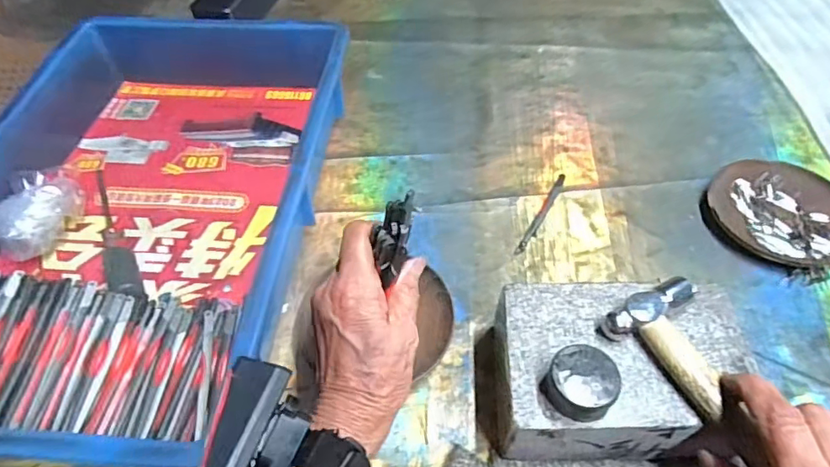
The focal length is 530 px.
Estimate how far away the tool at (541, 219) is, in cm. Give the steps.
Opposite edges: (565, 174), (517, 254)
Physical size parallel to the image plane ≈ 8.2 cm
Size in pixels = √((565 - 517)² + (254 - 174)²) = 93 px
Distance = focal length × physical size / size in pixels = 530 × 8.2 / 93 = 46.7 cm
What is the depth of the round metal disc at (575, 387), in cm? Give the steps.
Opposite edges: (539, 383), (621, 383)
Physical size parallel to the image plane ≈ 4.6 cm
Size in pixels = 621 - 539 = 82 px
Distance = focal length × physical size / size in pixels = 530 × 4.6 / 82 = 29.7 cm
